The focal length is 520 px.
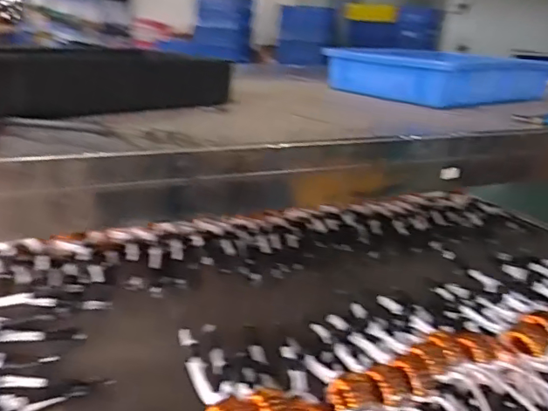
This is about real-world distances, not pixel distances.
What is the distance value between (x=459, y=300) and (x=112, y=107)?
65.3 cm

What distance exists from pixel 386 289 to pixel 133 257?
0.518 metres

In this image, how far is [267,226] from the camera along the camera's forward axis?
1192 mm

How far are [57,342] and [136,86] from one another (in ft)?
1.449

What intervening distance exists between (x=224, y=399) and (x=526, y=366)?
46.0 cm

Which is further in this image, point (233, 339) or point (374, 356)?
point (233, 339)

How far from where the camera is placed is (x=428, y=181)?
55.0 centimetres

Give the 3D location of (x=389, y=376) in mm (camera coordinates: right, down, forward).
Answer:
(155, 229, 687)

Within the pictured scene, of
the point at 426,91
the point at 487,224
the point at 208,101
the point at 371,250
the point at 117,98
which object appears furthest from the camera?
the point at 487,224

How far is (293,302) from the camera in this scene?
40.14 inches

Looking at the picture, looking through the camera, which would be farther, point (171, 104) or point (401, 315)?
point (401, 315)

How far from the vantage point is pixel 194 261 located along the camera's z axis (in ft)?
3.508

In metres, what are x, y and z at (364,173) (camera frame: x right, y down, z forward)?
(0.097, -0.034, 0.554)

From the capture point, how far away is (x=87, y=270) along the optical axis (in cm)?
99.5

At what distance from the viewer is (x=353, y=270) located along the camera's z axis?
1123 millimetres

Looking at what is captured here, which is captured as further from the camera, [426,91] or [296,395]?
[426,91]

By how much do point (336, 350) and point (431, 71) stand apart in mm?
470

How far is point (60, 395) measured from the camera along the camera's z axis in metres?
0.711

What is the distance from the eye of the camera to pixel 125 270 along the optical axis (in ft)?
3.346

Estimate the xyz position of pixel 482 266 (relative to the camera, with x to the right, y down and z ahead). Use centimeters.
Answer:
(43.0, 12.6, 105.1)

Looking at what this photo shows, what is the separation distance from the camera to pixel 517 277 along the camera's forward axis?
996 millimetres

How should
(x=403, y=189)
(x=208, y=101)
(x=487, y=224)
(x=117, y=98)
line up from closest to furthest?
(x=403, y=189) < (x=117, y=98) < (x=208, y=101) < (x=487, y=224)

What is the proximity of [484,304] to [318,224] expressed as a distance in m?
0.414
